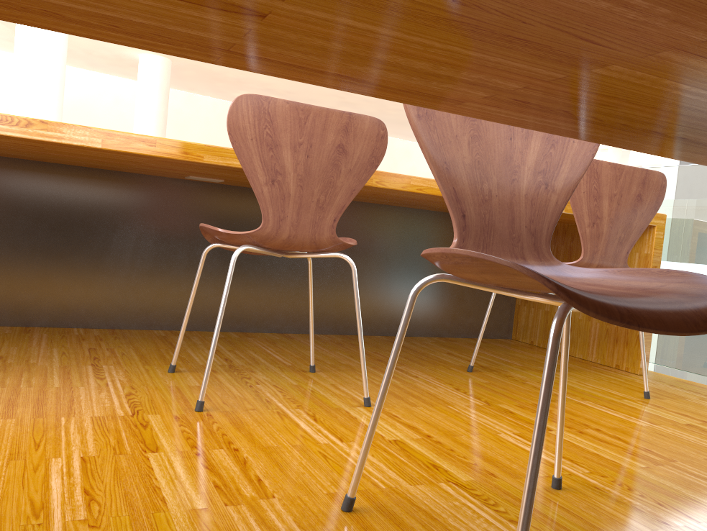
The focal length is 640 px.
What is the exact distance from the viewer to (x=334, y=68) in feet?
1.92

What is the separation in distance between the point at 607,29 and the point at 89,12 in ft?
1.24

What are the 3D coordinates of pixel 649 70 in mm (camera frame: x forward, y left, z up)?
(502, -232, 153)

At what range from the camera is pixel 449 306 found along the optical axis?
2864 mm

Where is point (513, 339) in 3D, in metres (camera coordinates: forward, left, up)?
(3.02, -0.76, -0.35)

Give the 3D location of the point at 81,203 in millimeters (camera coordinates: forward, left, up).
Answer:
(2183, 932, 213)

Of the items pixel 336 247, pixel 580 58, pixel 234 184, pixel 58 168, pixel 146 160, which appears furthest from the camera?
pixel 234 184

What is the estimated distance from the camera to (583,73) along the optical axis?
0.53 m

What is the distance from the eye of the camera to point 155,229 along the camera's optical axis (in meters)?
2.29

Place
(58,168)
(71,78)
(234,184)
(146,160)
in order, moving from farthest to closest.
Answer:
(71,78) > (234,184) > (58,168) > (146,160)

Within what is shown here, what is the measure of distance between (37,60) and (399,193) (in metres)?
4.88

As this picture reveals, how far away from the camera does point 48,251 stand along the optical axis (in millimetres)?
2151

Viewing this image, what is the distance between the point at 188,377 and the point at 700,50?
4.80 feet

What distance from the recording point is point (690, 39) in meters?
0.42

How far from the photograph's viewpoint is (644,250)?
2.39 meters

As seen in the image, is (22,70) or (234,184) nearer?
(234,184)

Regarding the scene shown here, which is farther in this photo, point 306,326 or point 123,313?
point 306,326

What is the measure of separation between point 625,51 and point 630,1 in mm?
95

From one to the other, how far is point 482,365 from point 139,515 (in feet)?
5.22

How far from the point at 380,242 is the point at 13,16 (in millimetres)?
2204

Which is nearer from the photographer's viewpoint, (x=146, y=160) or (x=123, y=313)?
(x=146, y=160)

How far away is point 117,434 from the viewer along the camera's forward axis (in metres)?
1.18

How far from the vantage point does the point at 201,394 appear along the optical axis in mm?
1375
